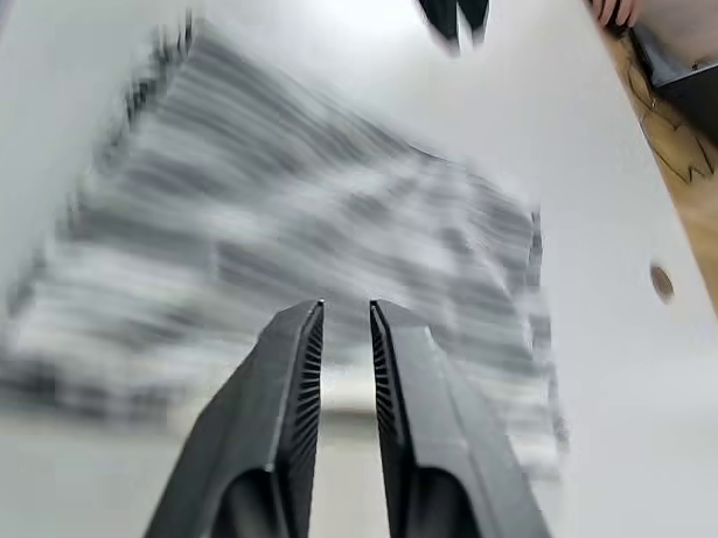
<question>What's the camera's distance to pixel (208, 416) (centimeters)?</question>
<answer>about 5.9 cm</answer>
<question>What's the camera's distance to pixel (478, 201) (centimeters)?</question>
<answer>about 28.1 cm</answer>
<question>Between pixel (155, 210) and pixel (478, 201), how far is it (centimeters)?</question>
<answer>about 22.2 cm</answer>
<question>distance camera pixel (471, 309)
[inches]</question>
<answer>about 9.4 in</answer>
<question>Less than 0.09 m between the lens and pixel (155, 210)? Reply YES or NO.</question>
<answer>NO</answer>
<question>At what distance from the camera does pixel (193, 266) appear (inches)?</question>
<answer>about 6.5 in</answer>
